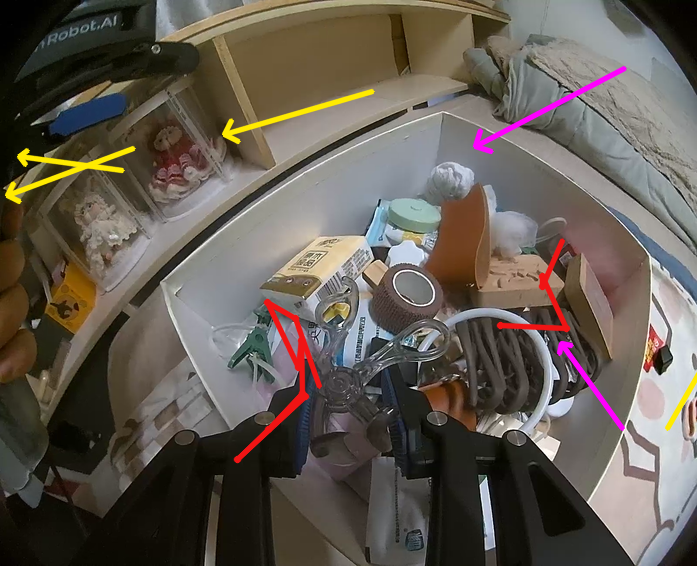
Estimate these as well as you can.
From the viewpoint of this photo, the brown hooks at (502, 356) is 0.13 m away.
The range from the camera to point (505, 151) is 0.20 m.
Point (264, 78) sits 0.44 m from the camera.
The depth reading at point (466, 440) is 0.07 m.
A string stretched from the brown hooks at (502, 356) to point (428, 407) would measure 0.07 m.
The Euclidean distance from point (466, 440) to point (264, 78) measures 0.71 m.
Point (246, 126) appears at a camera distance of 0.31 m.
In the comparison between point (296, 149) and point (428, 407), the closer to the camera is point (428, 407).
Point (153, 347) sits 0.27 m from the camera.
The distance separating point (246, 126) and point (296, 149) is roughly 0.11 m.
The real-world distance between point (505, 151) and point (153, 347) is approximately 0.46 m.
